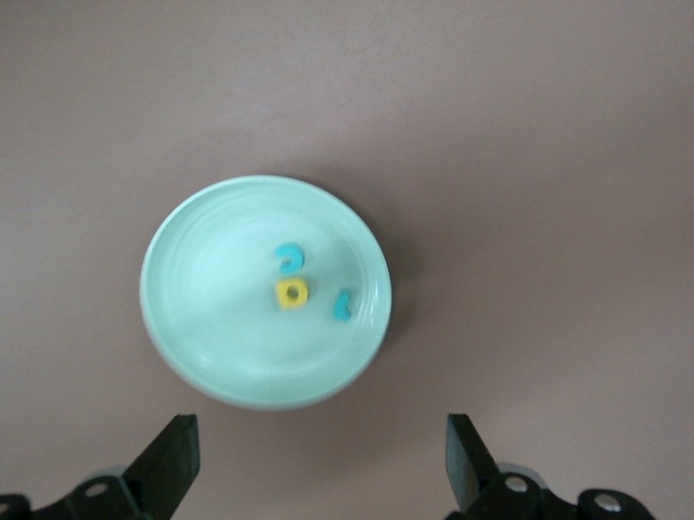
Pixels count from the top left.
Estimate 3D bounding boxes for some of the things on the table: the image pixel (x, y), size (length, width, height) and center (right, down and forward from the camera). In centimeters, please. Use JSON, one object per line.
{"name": "light turquoise plate", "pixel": [258, 291], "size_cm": [19.3, 19.2, 2.3], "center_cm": [-6.4, 3.0, 34.8]}

